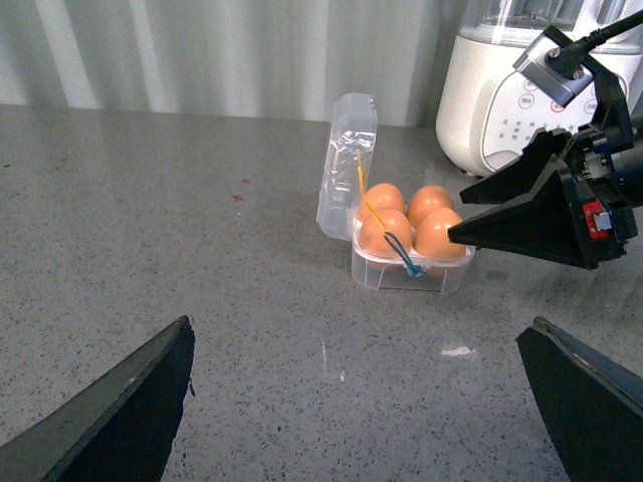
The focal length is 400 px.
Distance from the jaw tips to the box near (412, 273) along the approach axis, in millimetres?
184 millimetres forward.
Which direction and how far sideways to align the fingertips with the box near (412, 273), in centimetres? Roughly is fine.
Roughly 6 centimetres right for the box near (412, 273).
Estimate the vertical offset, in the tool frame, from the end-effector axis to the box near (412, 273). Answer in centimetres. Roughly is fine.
You'd move 11 centimetres down.
